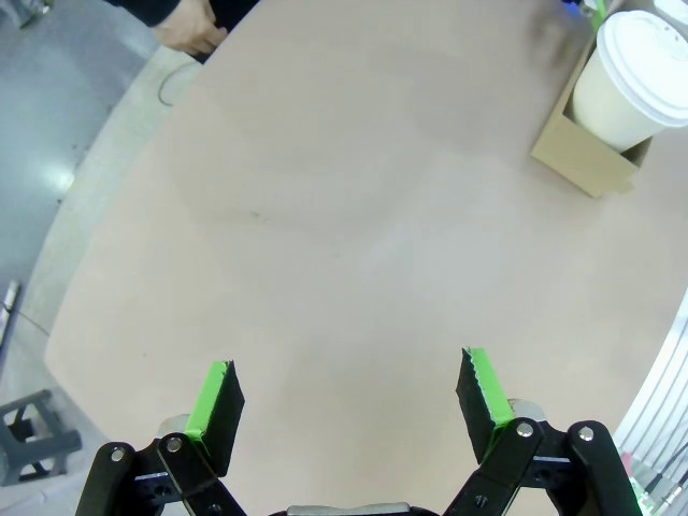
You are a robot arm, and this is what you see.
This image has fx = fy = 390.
The cup at (640, 75) sits 168 millimeters from the camera.
The carrier at (586, 161) sits 287 millimeters from the camera.
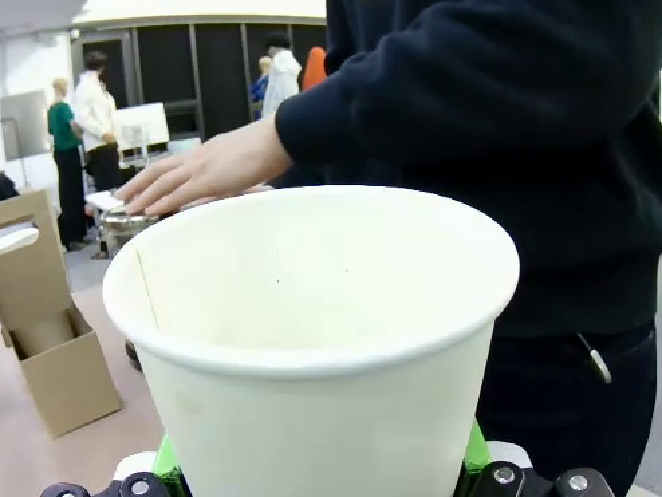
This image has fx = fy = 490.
The carrier at (47, 312) sits 471 millimeters from the camera.
The point at (70, 34) sits 5213 millimeters from the camera.
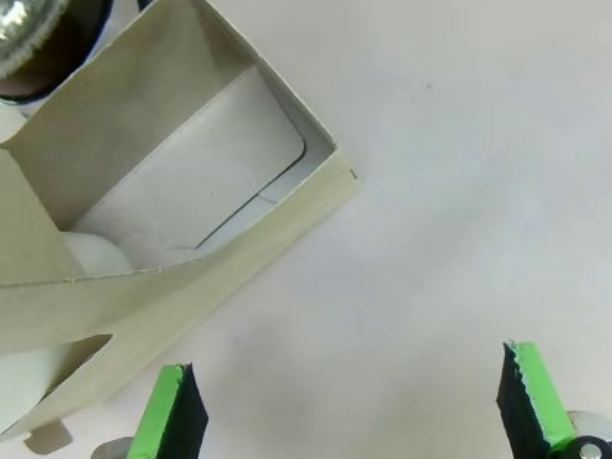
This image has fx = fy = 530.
The cardboard carrier at (187, 182) sits 262 millimeters from the camera.
The point at (366, 421) sits 237 millimeters from the camera.
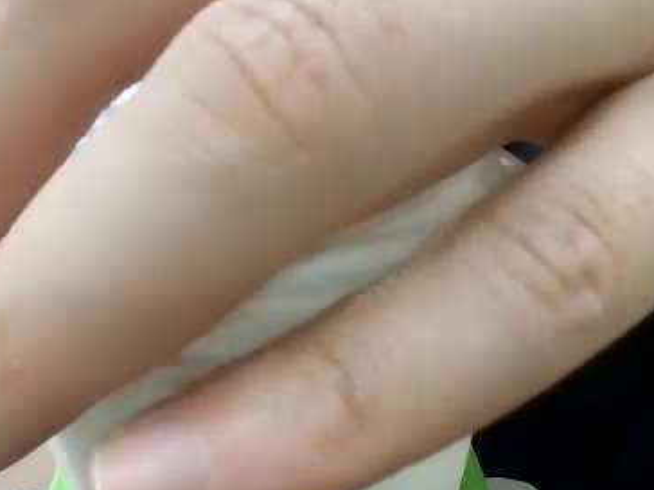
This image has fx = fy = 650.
The point at (354, 449) sits 60 millimeters from the camera.
The point at (505, 115) sits 60 millimeters from the camera.
